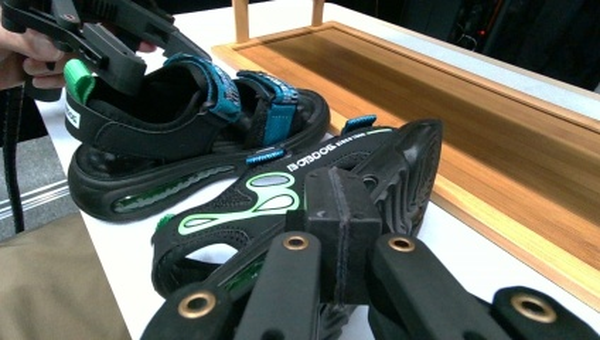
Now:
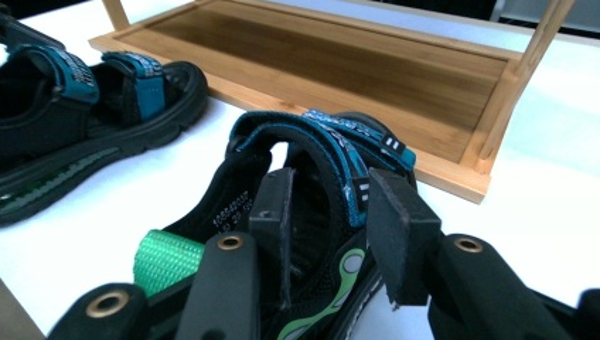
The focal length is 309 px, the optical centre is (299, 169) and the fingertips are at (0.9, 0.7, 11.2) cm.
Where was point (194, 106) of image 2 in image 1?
[313, 140]
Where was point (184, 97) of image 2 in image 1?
[307, 128]
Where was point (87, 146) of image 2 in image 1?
[209, 160]
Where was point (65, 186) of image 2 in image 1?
[179, 195]
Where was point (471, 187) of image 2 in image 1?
out of view
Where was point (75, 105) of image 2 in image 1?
[216, 121]
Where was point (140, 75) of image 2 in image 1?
[278, 101]
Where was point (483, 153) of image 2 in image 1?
out of view
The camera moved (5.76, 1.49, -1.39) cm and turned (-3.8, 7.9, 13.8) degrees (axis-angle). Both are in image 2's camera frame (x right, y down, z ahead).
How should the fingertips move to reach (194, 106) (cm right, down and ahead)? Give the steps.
In image 1: (313, 140)
Lens distortion: small
With the camera's turn undone = (313, 140) rotated by (3.8, -7.9, -13.8) degrees = (261, 122)
Disparity in x = 261 - 194 = 67 px
Pixels from centre = 261 - 299 = -38 px
Depth = (focal length · move right - pixels from centre · move ahead) / disparity = (309 · 5.76 - (-38) · (-1.39)) / 67 = (1779.84 - 52.82) / 67 = 1727.02 / 67 = 25.8 cm
Right of the camera = (x - centre x) · depth / focal length = (194 - 299) · 25.8 / 309 = -8.8 cm
Down from the camera = (y - centre y) · depth / focal length = (106 - 169) · 25.8 / 309 = -5.3 cm
From the fingertips = (right, down, depth) - fingertips = (-8.8, -5.3, 25.8) - (0.9, 0.7, 11.2) = (-9.7, -6.0, 14.6) cm
Between the fingers? no
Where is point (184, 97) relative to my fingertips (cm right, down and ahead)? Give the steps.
In image 1: (307, 128)
Lens distortion: small
With the camera's turn undone = (307, 128) rotated by (3.8, -7.9, -13.8) degrees = (252, 111)
Disparity in x = 252 - 184 = 68 px
Pixels from centre = 252 - 299 = -47 px
Depth = (focal length · move right - pixels from centre · move ahead) / disparity = (309 · 5.76 - (-47) · (-1.39)) / 68 = (1779.84 - 65.33) / 68 = 1714.51 / 68 = 25.2 cm
Right of the camera ≈ -9.4 cm
Down from the camera ≈ -6.0 cm
From the fingertips = (right, down, depth) - fingertips = (-9.4, -6.0, 25.2) - (0.9, 0.7, 11.2) = (-10.3, -6.7, 14.0) cm
Between the fingers? no
